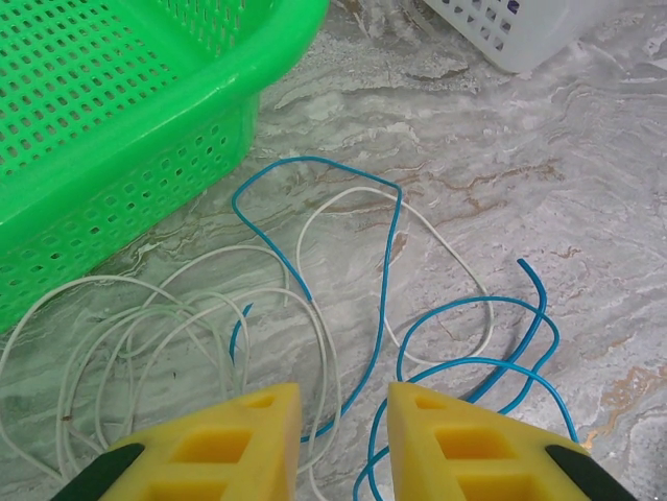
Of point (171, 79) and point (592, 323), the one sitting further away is point (171, 79).
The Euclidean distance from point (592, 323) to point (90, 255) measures 8.8 inches.
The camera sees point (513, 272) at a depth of 7.8 inches.
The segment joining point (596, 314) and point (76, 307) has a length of 9.4 inches.
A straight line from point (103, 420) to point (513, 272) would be 7.5 inches long.
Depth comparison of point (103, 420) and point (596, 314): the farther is point (596, 314).
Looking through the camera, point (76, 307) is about 7.0 inches away.
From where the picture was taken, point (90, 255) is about 6.3 inches away.
